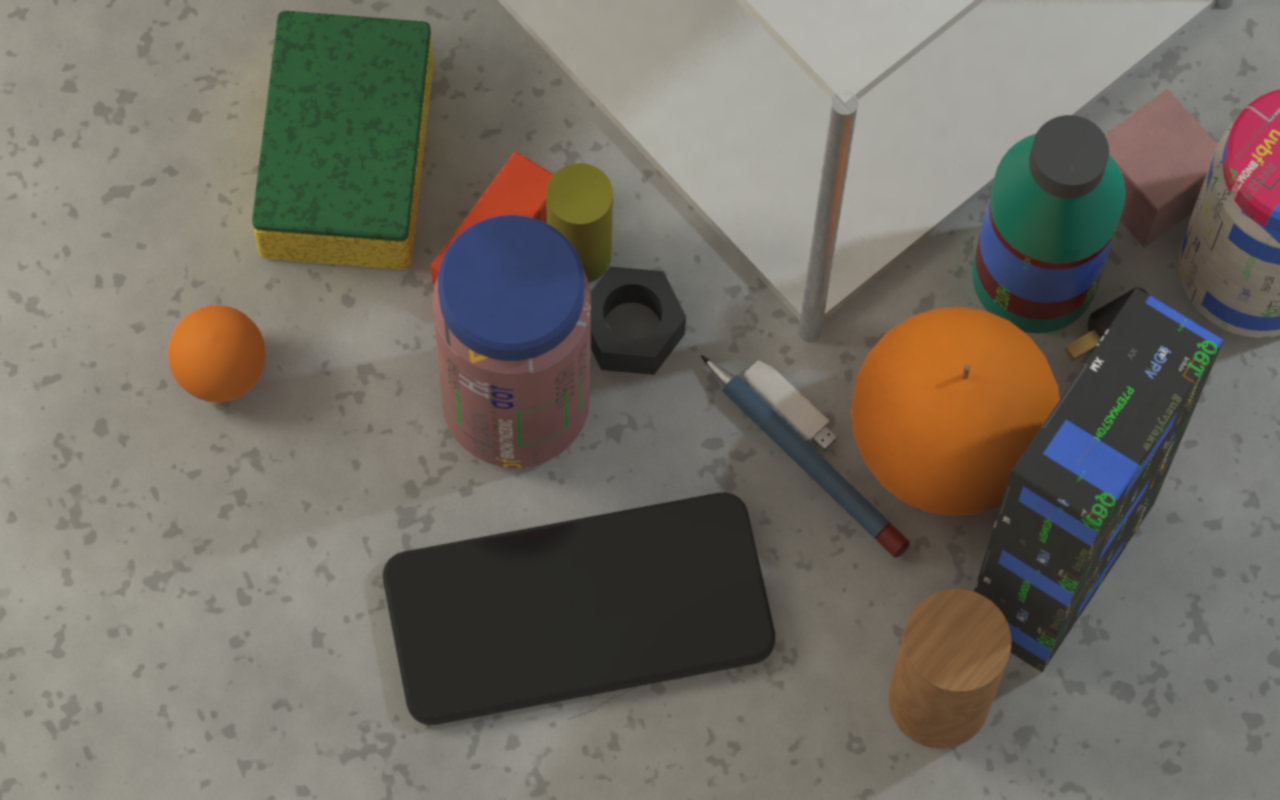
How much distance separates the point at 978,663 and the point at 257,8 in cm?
43.9

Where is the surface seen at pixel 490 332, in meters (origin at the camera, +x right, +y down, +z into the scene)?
(-0.057, -0.026, 1.452)

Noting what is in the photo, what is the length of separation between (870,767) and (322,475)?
10.00 inches

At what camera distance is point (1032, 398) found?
1.514 m

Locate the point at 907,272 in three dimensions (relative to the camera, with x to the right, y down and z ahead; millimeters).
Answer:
(112, -54, 1607)

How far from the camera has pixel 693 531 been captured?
1.556m

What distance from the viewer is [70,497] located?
1.565m

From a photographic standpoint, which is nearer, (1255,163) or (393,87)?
(1255,163)

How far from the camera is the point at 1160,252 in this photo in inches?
63.47

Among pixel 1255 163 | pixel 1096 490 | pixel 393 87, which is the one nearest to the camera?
pixel 1096 490

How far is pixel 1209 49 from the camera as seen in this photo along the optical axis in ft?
5.402

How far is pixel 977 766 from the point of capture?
1.531 meters

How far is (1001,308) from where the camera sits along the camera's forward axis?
62.49 inches

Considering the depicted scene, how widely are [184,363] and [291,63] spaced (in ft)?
0.456

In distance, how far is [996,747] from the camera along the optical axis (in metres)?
1.534

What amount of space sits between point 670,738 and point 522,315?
0.193 m

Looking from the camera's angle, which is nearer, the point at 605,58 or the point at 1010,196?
the point at 1010,196
